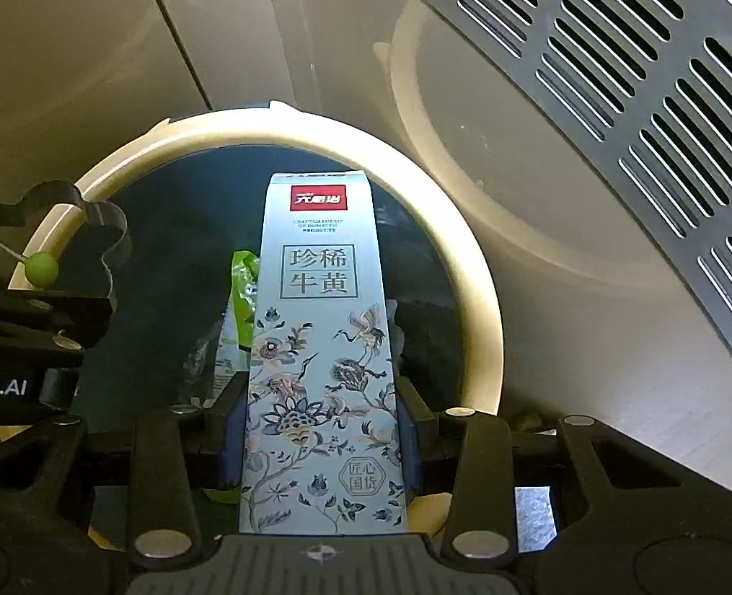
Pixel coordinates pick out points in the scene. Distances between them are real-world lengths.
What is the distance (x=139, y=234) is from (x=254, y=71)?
0.148 m

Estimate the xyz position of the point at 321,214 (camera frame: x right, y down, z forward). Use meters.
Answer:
(-0.014, -0.026, 0.171)

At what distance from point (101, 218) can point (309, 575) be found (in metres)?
0.295

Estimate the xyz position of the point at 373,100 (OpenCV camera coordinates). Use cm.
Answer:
(0.6, -11.2, 29.7)

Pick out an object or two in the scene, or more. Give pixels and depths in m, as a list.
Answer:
- tall box (322, 355): 0.133 m

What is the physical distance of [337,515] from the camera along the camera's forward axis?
0.107 meters

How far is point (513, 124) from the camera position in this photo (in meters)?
0.190

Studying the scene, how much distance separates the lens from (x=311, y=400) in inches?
4.90

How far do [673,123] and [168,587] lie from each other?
0.144 meters

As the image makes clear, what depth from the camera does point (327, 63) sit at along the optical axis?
319 mm

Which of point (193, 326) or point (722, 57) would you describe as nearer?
point (722, 57)

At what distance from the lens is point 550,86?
15.6 centimetres

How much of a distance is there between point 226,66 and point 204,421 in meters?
0.316

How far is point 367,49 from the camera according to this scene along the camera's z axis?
25.6 cm

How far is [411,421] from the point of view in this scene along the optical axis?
109mm

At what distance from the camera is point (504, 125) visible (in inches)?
7.73

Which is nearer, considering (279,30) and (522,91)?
(522,91)

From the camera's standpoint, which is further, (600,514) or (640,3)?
(640,3)
